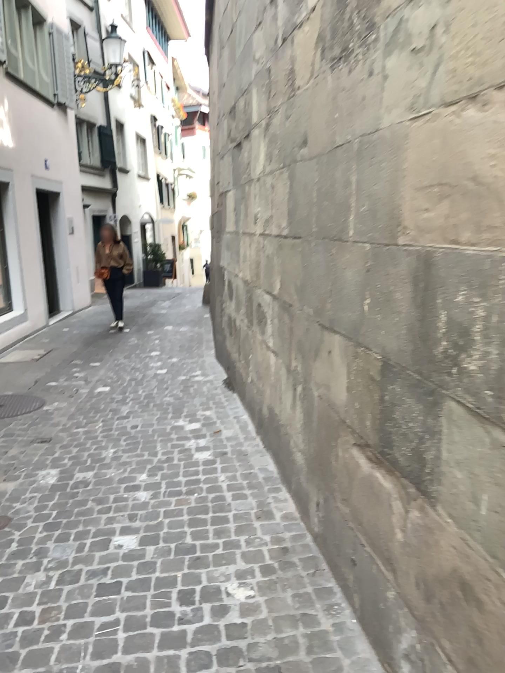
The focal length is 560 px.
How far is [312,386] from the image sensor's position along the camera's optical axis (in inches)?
103

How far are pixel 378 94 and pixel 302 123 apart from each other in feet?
2.74

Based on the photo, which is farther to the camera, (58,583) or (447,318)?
(58,583)

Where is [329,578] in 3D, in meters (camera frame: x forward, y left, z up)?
(2.27, -0.31, -1.01)

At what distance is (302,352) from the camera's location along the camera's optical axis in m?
2.76

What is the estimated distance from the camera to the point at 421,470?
1568 millimetres

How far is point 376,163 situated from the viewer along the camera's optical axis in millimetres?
1821

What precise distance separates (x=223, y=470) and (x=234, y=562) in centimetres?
93

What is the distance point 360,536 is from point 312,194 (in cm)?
144

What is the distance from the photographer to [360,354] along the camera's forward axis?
2.05 metres

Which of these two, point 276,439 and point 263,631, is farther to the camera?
point 276,439

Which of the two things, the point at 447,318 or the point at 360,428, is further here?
the point at 360,428

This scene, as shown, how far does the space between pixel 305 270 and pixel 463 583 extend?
5.17 feet

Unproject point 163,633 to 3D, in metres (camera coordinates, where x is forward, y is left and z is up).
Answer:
(2.05, 0.32, -1.11)

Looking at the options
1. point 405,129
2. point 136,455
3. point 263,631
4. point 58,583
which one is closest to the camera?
point 405,129

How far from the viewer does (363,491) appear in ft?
6.63

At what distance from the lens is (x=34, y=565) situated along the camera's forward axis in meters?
2.51

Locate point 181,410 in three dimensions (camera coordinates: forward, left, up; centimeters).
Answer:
(448, 56, -64)

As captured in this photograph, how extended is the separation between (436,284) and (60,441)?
3.22 meters

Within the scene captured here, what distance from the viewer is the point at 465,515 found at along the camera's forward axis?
1343 mm

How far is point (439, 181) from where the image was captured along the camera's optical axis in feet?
4.70

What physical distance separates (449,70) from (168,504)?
2397mm

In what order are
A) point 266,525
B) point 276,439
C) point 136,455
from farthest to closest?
1. point 136,455
2. point 276,439
3. point 266,525
